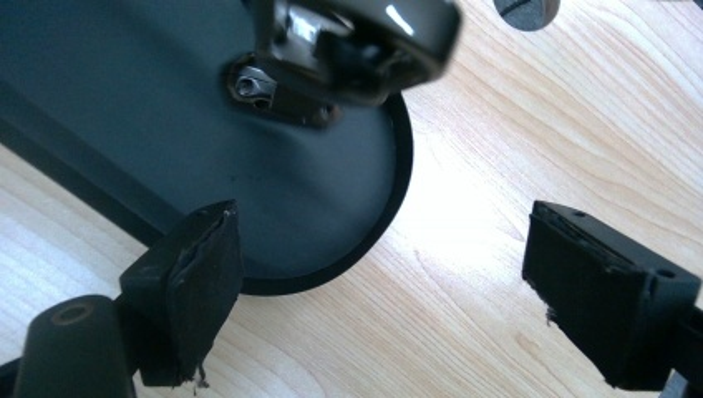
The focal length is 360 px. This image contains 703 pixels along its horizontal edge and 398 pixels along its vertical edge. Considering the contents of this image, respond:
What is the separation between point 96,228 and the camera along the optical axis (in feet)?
0.664

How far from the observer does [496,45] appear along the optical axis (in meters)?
0.236

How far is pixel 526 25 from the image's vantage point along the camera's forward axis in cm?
23.9

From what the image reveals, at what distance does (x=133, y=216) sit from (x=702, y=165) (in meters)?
0.384

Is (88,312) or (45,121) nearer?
(88,312)

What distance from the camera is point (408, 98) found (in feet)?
0.750

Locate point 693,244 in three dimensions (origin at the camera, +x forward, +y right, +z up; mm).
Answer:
(260, 249, -33)

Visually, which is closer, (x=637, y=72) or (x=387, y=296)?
(x=387, y=296)

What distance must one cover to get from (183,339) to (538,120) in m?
0.247

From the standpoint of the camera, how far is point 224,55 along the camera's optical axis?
0.692 ft

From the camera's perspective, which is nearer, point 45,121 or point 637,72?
point 45,121

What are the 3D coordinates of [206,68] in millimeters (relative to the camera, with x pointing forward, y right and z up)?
(210, -84, 76)

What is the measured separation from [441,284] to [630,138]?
17.0 cm

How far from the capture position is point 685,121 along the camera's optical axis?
10.14 inches

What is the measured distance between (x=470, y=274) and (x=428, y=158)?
8.0cm

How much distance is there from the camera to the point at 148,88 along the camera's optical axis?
20.5 cm

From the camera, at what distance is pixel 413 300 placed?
0.229 m
